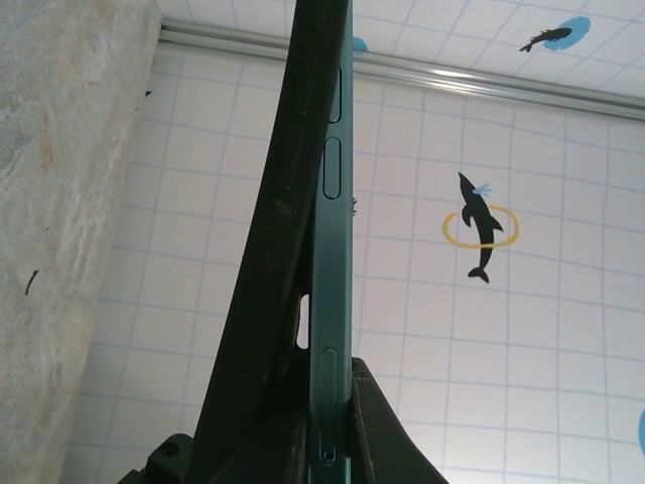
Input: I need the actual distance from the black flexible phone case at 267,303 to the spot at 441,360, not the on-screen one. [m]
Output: 0.619 m.
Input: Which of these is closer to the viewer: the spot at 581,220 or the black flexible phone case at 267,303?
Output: The black flexible phone case at 267,303.
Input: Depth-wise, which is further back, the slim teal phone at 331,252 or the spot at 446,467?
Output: The spot at 446,467.
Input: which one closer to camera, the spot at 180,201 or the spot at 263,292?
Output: The spot at 263,292.
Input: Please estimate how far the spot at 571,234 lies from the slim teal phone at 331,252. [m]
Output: 0.753 m.
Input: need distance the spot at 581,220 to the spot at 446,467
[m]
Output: 0.477 m.
